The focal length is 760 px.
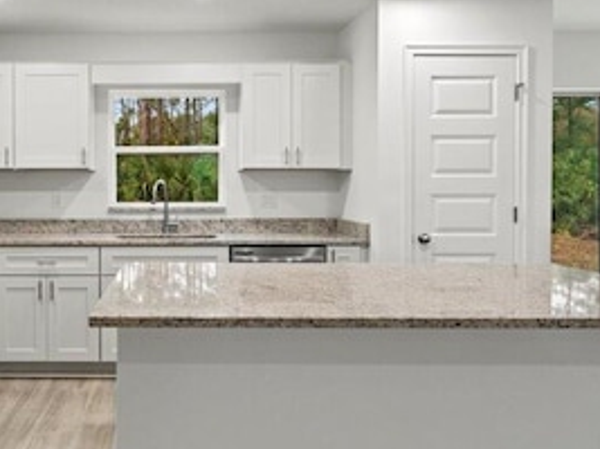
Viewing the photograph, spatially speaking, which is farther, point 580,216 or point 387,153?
point 580,216

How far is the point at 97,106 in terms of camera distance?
212 inches

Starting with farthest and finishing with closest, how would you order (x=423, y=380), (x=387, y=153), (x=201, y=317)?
1. (x=387, y=153)
2. (x=423, y=380)
3. (x=201, y=317)

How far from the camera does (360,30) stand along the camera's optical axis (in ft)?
16.4

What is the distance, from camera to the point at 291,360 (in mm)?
2528

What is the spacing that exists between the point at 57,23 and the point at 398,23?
2.25m

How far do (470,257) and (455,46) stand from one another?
1257 mm

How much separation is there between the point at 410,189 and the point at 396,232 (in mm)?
269

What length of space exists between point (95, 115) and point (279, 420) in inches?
137

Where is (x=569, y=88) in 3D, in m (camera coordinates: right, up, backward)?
(1.94, 1.01, -5.96)

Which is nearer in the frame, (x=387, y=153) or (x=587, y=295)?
(x=587, y=295)

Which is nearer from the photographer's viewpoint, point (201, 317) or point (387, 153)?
point (201, 317)

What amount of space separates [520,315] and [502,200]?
101 inches

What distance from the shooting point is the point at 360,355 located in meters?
2.56

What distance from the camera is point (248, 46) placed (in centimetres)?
548

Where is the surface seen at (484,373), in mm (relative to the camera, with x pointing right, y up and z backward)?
(574, -475, -2608)

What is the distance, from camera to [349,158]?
17.1 feet

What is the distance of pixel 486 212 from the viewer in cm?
479

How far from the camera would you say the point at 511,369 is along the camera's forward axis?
262 cm

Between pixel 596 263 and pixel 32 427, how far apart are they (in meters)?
4.31

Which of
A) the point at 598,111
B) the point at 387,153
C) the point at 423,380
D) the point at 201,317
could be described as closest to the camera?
the point at 201,317

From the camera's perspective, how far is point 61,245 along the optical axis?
4695 millimetres

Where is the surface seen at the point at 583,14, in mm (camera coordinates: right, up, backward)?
(1819, 1386, -5315)
